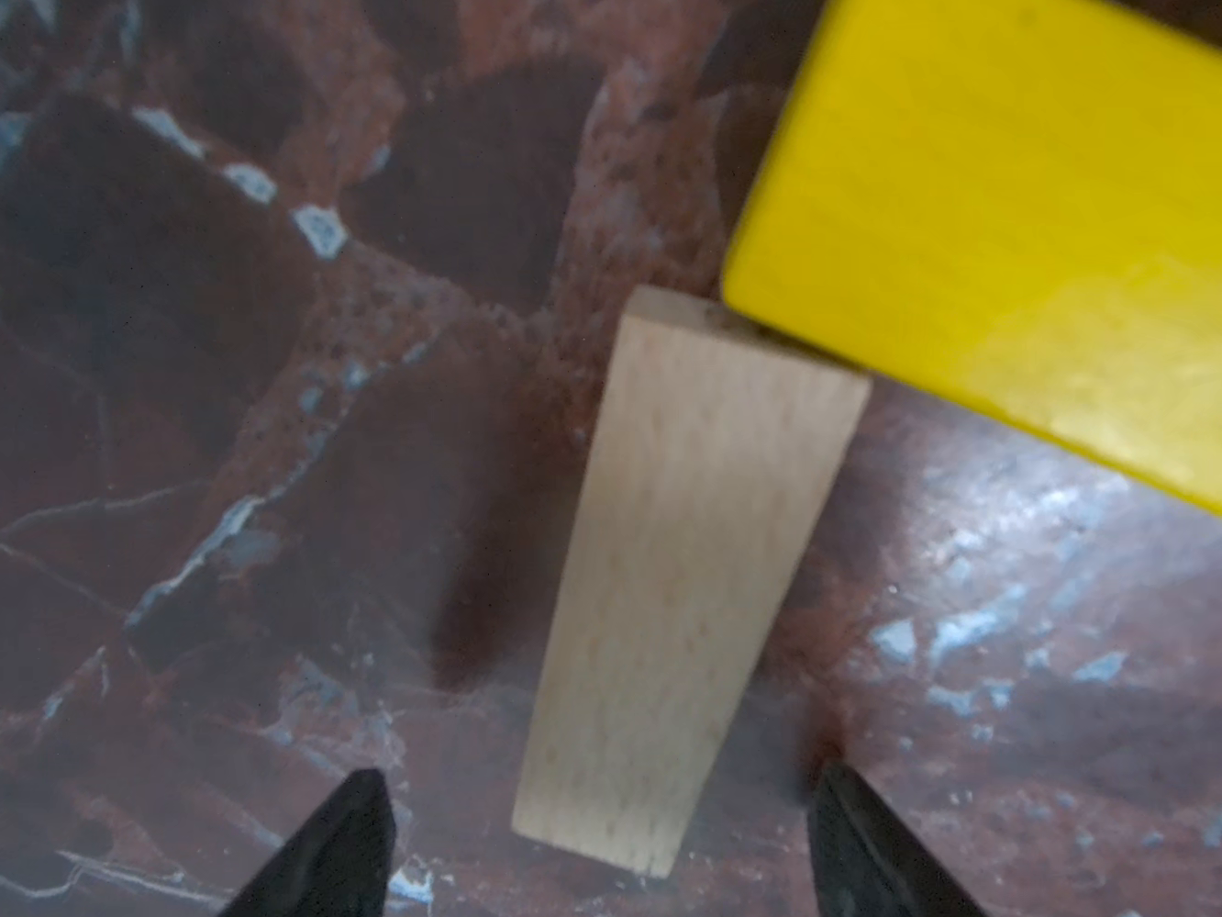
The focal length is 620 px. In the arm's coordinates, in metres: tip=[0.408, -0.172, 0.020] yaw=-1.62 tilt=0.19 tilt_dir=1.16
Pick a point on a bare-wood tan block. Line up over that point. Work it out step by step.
Bare-wood tan block: pixel (730, 413)
Spot straight below the gripper: (603, 800)
Error right in the picture ~ 0.015 m
Error up in the picture ~ 0.063 m
Picture right, in the arm's axes = (cos(yaw), sin(yaw)) = (cos(-1.62), sin(-1.62)) = (-0.049, -0.999)
Picture up, in the arm's axes = (-sin(yaw), cos(yaw)) = (0.999, -0.049)
Move = error right * picture right + error up * picture up = 0.015 * (-0.049, -0.999) + 0.063 * (0.999, -0.049) = (0.062, -0.018) m
Goal = tip + move = (0.408, -0.172) + (0.062, -0.018) = (0.470, -0.190) m
Length of the move = sqrt(0.062**2 + (-0.018)**2) = 0.065 m
Lined up to begin with (within 0.02 m)? 0.065 >= 0.02, so no
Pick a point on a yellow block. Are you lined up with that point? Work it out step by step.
Yellow block: pixel (1060, 218)
Spot straight below the gripper: (603, 800)
Error right in the picture ~ 0.039 m
Error up in the picture ~ 0.080 m
Picture right, in the arm's axes = (cos(yaw), sin(yaw)) = (cos(-1.62), sin(-1.62)) = (-0.049, -0.999)
Picture up, in the arm's axes = (-sin(yaw), cos(yaw)) = (0.999, -0.049)
Move = error right * picture right + error up * picture up = 0.039 * (-0.049, -0.999) + 0.080 * (0.999, -0.049) = (0.078, -0.043) m
Goal = tip + move = (0.408, -0.172) + (0.078, -0.043) = (0.486, -0.215) m
Length of the move = sqrt(0.078**2 + (-0.043)**2) = 0.089 m
Lined up (within 0.02 m)? 0.089 >= 0.02, so no
